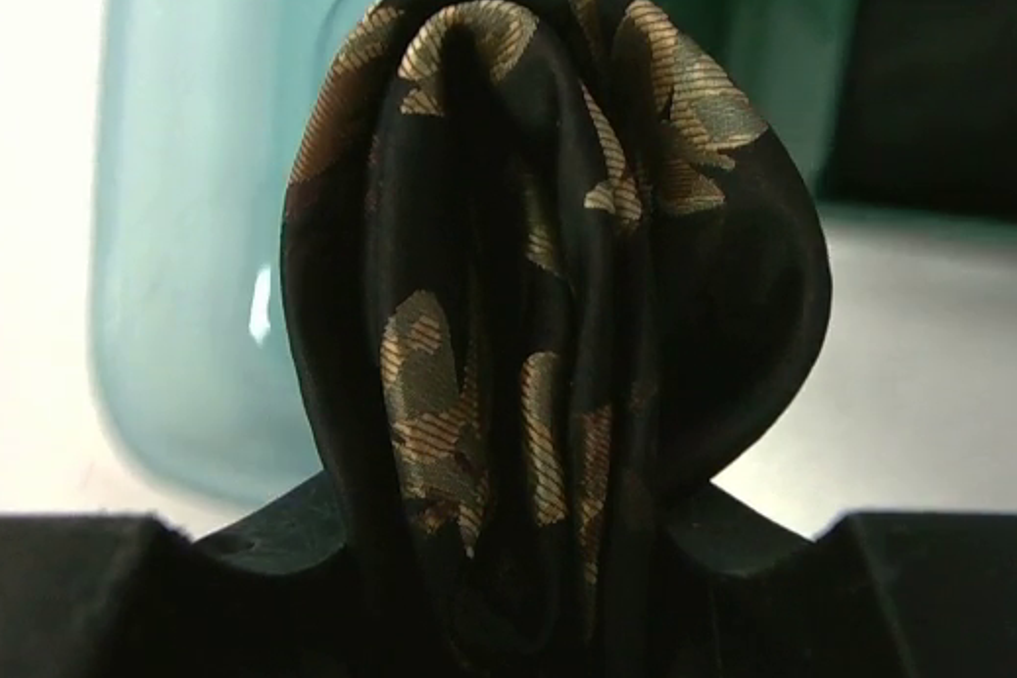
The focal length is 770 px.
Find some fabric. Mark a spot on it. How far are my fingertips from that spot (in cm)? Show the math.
Where the fingertips would meet: at (502, 367), depth: about 14.9 cm
Fabric: at (557, 277), depth: about 8.3 cm
Ahead = object depth - fingertip depth = 8.3 - 14.9 = -6.6 cm
Right of the fingertips: about 0.7 cm
Down from the fingertips: about -1.8 cm
Total distance = sqrt(ahead^2 + right^2 + down^2) = sqrt((-6.6)^2 + 0.7^2 + (-1.8)^2) = 6.9 cm
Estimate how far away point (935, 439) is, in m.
0.271
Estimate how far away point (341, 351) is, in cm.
8.3
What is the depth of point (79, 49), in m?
0.556
